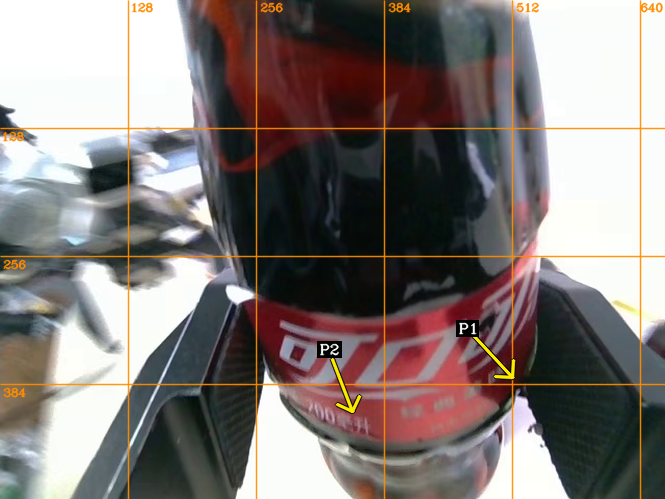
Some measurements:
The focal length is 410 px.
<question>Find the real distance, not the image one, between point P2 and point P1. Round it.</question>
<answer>Roughly 3 cm</answer>
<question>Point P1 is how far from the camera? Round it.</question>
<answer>Roughly 7 cm</answer>
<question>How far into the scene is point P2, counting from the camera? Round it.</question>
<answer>Roughly 6 cm</answer>
